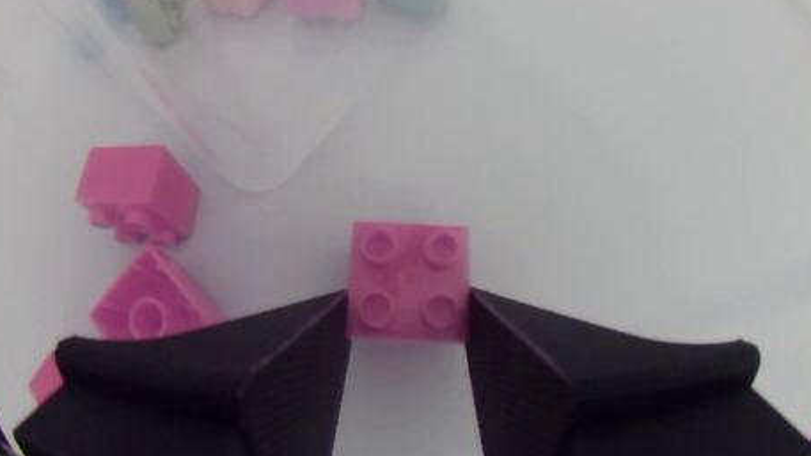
**Question:** Camera-to-red plastic duplo brick at 409,270 range? Answer in a sentence.
**Answer:** The camera is separated from the red plastic duplo brick at 409,270 by 0.101m.

**Question:** the red plastic duplo brick at 409,270, width
Answer in a sentence.
**Answer:** The width across the red plastic duplo brick at 409,270 works out to 0.030m.

